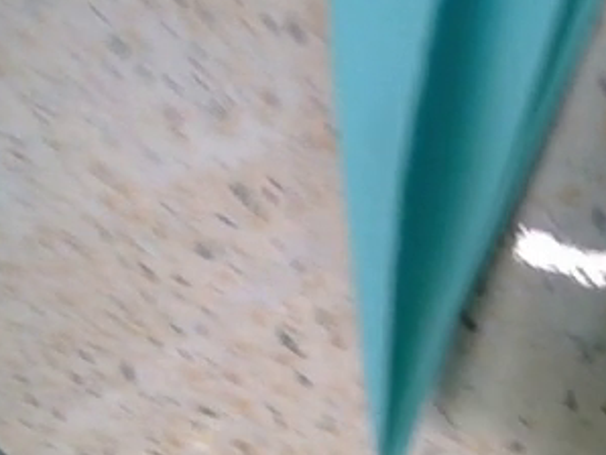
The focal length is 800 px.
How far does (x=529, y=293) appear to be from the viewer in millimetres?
97

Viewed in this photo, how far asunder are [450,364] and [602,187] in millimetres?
35

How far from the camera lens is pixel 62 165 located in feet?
0.57

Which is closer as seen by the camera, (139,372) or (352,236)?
(352,236)

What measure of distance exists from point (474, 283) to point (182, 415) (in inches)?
3.41

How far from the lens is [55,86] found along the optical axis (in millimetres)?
167

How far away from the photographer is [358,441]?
5.04 inches

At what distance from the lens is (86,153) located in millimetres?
165

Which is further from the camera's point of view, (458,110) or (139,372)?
(139,372)

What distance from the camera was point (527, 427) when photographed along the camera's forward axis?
4.05 inches

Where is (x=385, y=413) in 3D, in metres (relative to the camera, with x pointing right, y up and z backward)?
(0.012, -0.026, -0.111)

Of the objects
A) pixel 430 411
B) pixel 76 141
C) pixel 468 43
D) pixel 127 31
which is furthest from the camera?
pixel 76 141

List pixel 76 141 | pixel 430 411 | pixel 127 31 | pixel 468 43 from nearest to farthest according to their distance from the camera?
pixel 468 43
pixel 430 411
pixel 127 31
pixel 76 141

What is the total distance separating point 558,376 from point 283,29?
0.06m

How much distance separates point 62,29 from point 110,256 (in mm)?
46

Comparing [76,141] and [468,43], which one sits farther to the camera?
[76,141]

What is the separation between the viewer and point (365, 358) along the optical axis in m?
0.12

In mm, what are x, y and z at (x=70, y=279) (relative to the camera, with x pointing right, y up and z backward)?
(-54, -12, -187)

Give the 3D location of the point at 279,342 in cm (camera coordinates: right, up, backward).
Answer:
(-0.4, -2.0, -13.6)

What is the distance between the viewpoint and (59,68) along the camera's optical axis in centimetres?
16.4

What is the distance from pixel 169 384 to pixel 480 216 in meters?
0.09

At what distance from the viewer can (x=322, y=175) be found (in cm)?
11.8
